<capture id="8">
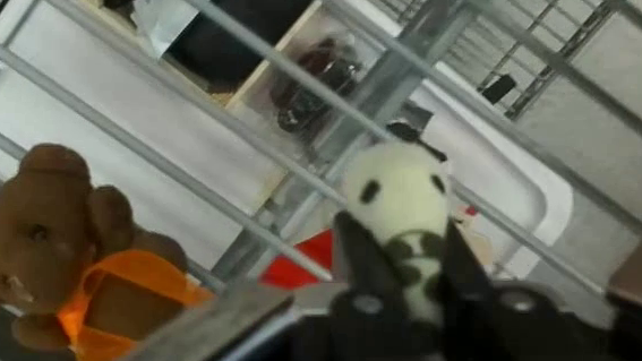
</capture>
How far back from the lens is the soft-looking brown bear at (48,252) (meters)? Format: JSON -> {"value_m": 0.188}
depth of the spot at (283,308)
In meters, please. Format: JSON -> {"value_m": 0.124}
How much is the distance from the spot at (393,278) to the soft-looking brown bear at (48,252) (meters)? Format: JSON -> {"value_m": 0.087}
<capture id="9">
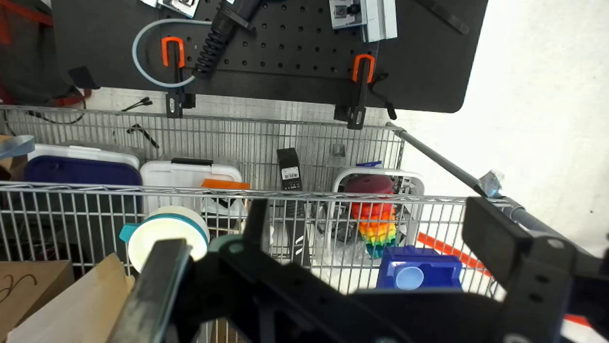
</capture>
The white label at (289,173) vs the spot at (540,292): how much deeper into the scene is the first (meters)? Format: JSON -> {"value_m": 1.039}
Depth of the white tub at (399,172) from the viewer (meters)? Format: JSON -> {"value_m": 1.141}
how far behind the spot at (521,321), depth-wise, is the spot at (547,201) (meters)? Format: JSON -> {"value_m": 1.436}
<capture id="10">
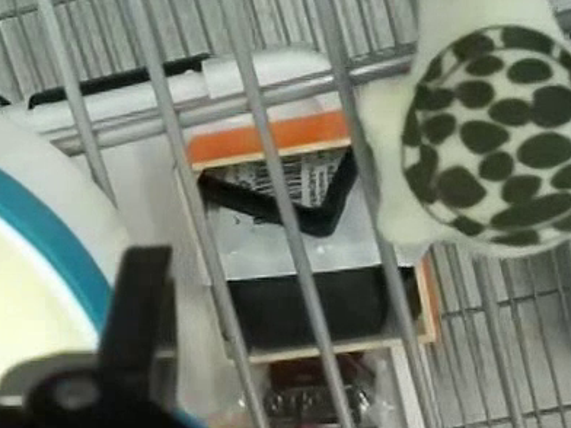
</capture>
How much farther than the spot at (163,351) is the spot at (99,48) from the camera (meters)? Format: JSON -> {"value_m": 0.797}
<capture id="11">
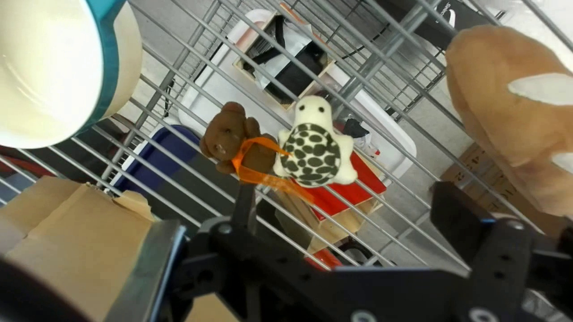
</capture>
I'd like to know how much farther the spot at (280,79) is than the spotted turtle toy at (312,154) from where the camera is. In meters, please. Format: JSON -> {"value_m": 0.367}
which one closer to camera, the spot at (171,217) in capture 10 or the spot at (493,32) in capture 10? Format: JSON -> {"value": "spot at (493,32) in capture 10"}
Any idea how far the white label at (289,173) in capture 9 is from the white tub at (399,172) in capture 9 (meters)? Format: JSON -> {"value_m": 0.350}
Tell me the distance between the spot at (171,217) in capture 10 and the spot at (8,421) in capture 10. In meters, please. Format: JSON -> {"value_m": 0.553}
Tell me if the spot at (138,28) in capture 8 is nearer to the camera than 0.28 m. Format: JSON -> {"value": false}
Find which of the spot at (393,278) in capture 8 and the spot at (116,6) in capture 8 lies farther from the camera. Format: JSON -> {"value": "spot at (116,6) in capture 8"}
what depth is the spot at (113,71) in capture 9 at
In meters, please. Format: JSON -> {"value_m": 0.509}
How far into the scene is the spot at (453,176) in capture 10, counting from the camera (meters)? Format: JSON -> {"value_m": 0.206}
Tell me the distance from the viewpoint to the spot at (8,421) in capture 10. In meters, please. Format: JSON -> {"value_m": 0.112}
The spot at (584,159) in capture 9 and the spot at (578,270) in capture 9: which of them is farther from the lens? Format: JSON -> {"value": "spot at (584,159) in capture 9"}
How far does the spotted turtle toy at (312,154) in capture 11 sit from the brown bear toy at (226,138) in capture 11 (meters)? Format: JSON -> {"value_m": 0.060}
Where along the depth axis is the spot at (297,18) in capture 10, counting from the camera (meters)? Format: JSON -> {"value_m": 0.871}
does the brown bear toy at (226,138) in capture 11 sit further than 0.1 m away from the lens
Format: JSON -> {"value": true}
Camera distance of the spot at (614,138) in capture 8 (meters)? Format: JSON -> {"value_m": 0.876}
